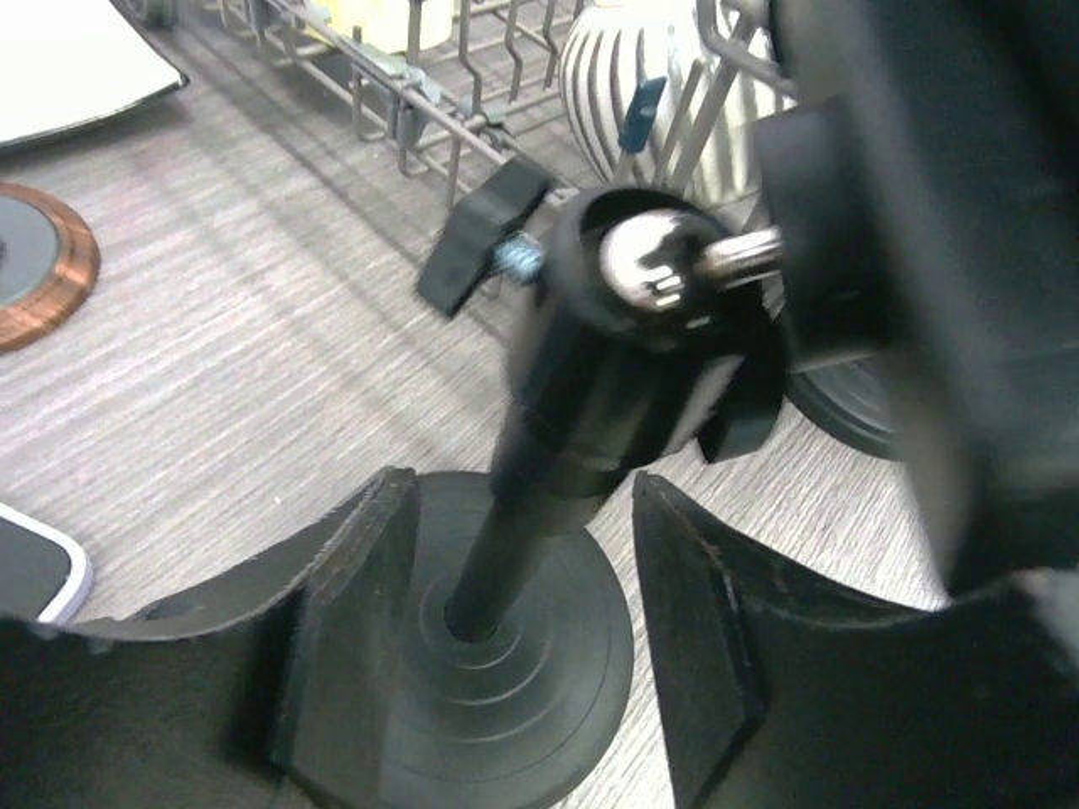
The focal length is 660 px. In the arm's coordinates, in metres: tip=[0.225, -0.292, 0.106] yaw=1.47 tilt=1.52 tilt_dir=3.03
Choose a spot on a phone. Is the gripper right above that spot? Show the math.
Phone: at (46, 573)
Going straight down, the gripper lands at: (526, 489)
Error right in the picture ≈ -0.129 m
Error up in the picture ≈ 0.002 m
Picture right, in the arm's axes = (cos(yaw), sin(yaw)) = (cos(1.47), sin(1.47)) = (0.101, 0.995)
Picture up, in the arm's axes = (-sin(yaw), cos(yaw)) = (-0.995, 0.101)
Move = error right · picture right + error up · picture up = -0.129 · (0.101, 0.995) + 0.002 · (-0.995, 0.101) = (-0.015, -0.128) m
Target = tip + move = (0.225, -0.292) + (-0.015, -0.128) = (0.210, -0.420) m
Distance to move = √((-0.015)² + (-0.128)²) = 0.129 m
Lined up (within 0.02 m)? 0.129 ≥ 0.02, so no
